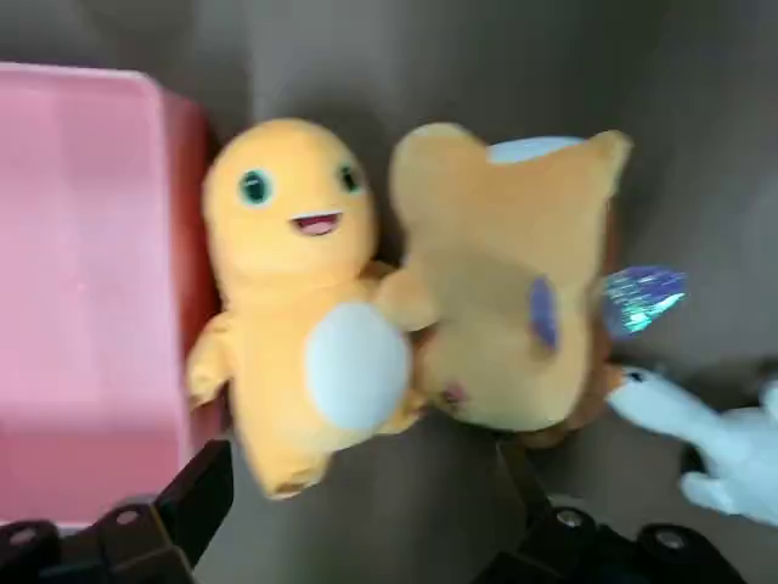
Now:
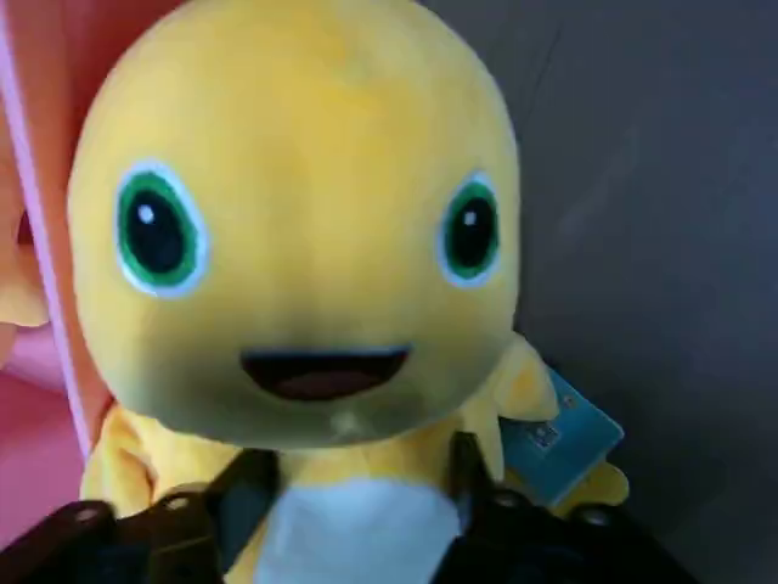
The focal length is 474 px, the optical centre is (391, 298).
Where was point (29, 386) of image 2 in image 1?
[46, 436]
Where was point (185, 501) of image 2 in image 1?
on the gripper
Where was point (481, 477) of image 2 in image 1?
on the gripper
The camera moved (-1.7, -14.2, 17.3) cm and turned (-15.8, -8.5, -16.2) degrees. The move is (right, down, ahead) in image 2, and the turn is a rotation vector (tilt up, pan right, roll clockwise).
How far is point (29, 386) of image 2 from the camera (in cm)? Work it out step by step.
Match in image 1: (46, 436)
Lens distortion: small
Corrected for the turn = (46, 436) rotated by (15.8, 8.5, 16.2) degrees = (143, 216)
Shift in y = 216 − 386 = -170 px
Pixels from centre = 216 − 298 = -82 px
Depth = (focal length × move down − pixels from centre × move ahead) ÷ shift = (474 × (-14.2) − (-82) × 17.3) ÷ (-170) = (-6730.8 − (-1418.6)) ÷ (-170) = -5312.2 ÷ (-170) = 31.2 cm
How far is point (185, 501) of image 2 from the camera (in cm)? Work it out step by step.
Match in image 1: it moves with the camera, so can't triangulate
Estimated depth ≈ 10.3 cm
